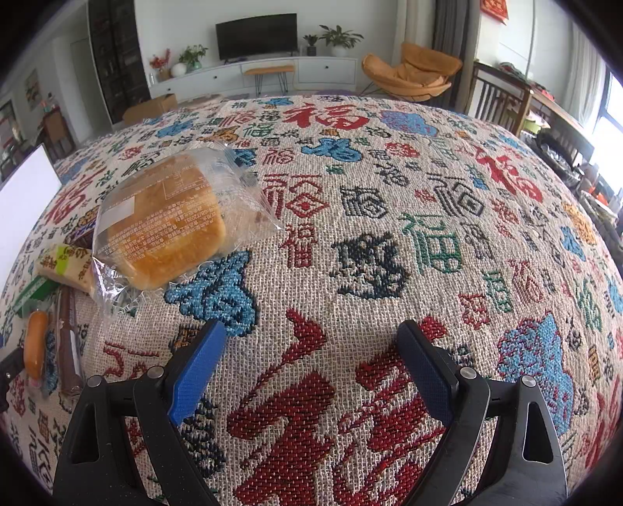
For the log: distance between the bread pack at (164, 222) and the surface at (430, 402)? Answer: Around 13.8cm
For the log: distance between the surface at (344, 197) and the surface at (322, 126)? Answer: Around 14.6cm
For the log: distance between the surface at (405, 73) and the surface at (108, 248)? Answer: Around 226.3cm
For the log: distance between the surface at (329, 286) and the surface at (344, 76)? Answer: Around 266.0cm
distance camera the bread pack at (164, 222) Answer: Around 10.2cm
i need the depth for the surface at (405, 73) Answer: Around 145.8cm
